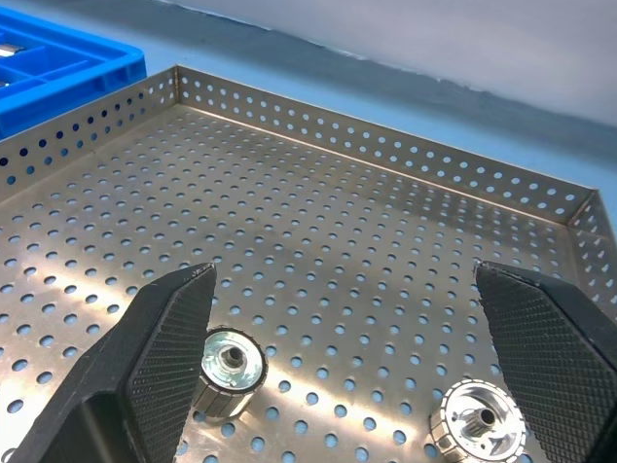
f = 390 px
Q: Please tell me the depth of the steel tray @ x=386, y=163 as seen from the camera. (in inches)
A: 15.3 in
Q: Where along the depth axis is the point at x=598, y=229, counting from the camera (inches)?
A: 12.2 in
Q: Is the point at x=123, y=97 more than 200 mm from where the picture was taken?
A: yes
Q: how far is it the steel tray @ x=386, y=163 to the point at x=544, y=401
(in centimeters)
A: 33.1 cm
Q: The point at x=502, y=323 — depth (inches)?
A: 3.6 in
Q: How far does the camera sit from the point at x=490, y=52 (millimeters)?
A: 586 mm
